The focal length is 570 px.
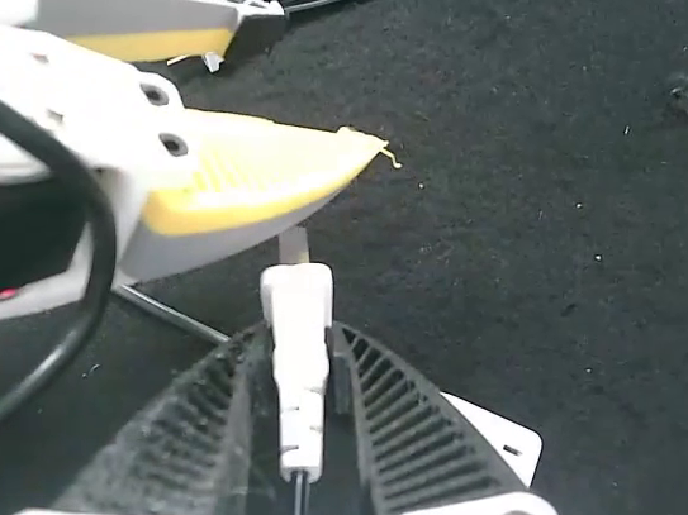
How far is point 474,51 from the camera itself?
0.252m

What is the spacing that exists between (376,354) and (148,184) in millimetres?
58

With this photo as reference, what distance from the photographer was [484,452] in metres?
0.089

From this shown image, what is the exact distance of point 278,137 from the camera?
4.50 inches

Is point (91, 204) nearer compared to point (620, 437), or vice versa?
point (91, 204)

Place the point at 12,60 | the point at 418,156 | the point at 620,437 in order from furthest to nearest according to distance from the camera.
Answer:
the point at 418,156, the point at 620,437, the point at 12,60

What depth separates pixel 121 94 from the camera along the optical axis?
0.086m

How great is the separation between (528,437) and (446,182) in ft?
0.328

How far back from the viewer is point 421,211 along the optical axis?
22.5 cm

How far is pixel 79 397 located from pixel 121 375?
0.048ft

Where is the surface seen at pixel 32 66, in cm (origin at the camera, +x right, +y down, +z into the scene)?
(-4.5, -2.8, 8.4)

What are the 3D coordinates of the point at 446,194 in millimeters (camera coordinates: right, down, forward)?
(41, -25, 229)

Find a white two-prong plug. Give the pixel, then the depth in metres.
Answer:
(299, 300), 0.122 metres

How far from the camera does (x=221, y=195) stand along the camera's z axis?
0.098 metres

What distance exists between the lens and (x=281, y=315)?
4.78 inches

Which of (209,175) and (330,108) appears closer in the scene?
(209,175)

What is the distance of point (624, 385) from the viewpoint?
21.2 centimetres

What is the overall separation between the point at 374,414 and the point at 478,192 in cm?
14.9
